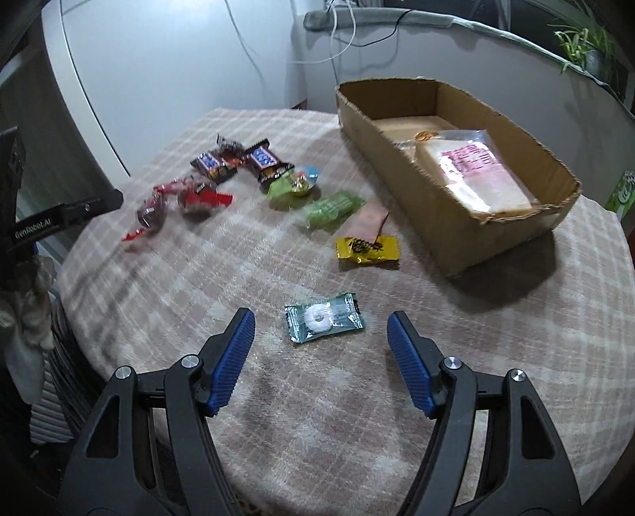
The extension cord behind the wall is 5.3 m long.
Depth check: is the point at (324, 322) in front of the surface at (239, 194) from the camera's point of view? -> yep
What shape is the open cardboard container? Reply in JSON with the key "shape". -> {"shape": "rectangular"}
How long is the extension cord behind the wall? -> 5.3 m
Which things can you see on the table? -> Wrapped sweets, a cardboard box, a checked cloth
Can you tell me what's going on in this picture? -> A gripper with blue-padded fingers is held over a table with a checked cloth, where colourful wrapped sweets lie scattered beside an open cardboard box holding a plastic-wrapped item.
